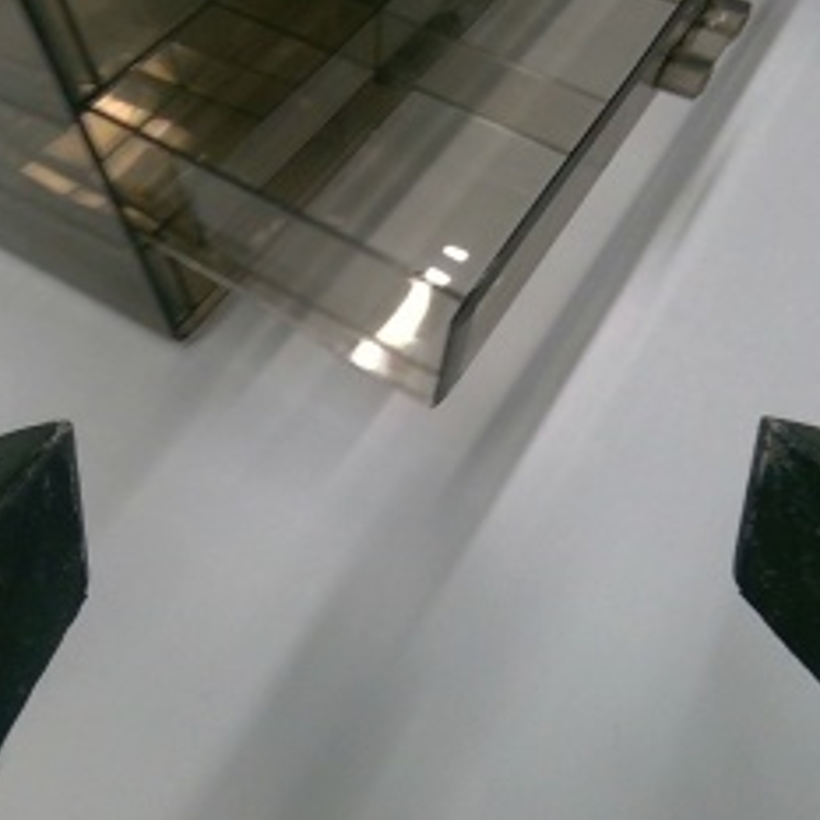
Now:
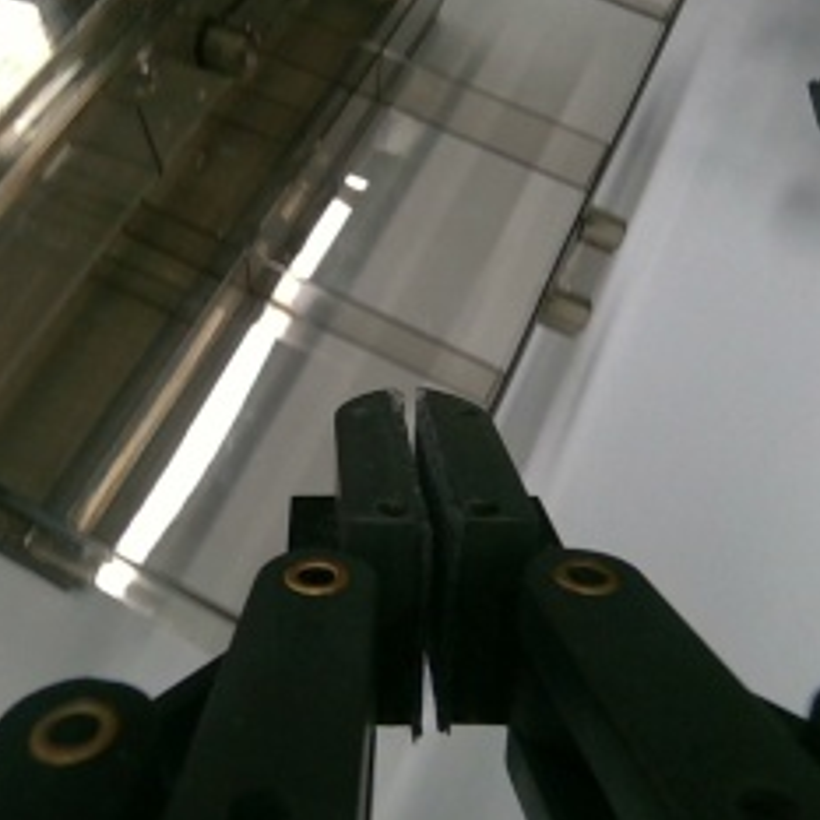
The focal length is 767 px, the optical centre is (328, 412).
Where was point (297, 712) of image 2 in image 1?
on the gripper
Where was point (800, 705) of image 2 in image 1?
out of view
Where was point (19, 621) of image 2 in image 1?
[120, 367]
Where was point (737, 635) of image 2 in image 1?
out of view
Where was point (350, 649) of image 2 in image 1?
on the gripper
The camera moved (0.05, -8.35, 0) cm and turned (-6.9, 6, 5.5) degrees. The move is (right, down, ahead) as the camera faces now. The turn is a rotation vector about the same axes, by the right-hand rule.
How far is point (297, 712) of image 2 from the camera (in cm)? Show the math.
Match in image 1: it moves with the camera, so can't triangulate
Depth ≈ 5.6 cm
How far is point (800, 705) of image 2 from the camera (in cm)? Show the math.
Match in image 1: out of view, so can't triangulate
Depth ≈ 17.8 cm
